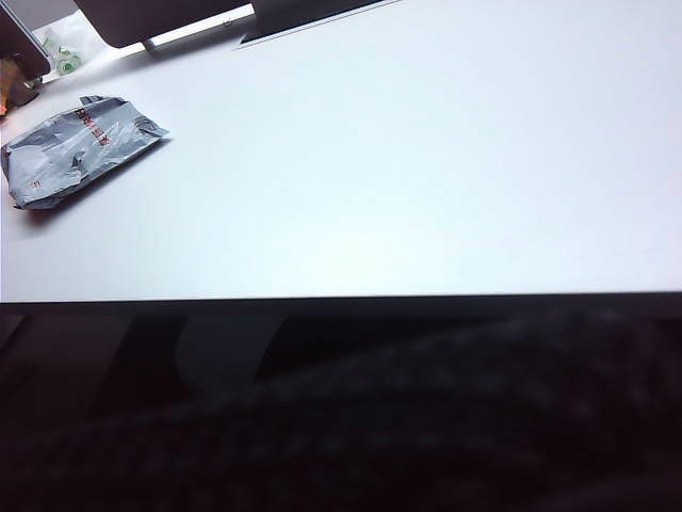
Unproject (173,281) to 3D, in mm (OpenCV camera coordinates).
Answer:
(-166, 25, 465)

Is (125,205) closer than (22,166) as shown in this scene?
Yes

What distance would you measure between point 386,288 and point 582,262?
132 millimetres

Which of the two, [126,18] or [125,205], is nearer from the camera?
[125,205]

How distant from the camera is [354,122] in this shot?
55.1cm

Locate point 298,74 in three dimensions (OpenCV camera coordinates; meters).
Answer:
(-0.070, -0.262, 0.707)

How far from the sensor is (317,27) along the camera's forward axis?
2.705ft

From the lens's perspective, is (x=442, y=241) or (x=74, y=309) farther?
(x=74, y=309)

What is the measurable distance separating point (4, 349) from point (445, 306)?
2.30 m

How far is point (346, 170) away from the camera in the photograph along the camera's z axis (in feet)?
1.60

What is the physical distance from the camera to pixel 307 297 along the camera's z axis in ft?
1.26

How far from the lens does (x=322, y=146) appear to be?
53.9cm

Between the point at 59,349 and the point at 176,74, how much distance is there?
1.44 m

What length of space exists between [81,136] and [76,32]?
34.34 inches

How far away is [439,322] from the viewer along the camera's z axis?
0.35 metres

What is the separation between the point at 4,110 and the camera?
1.24 metres

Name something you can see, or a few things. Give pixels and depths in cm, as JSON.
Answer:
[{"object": "table", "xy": [426, 149], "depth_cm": 46.1}, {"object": "crinkled grey pouch", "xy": [75, 149], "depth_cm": 72.0}]

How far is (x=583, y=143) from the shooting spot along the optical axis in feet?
1.27
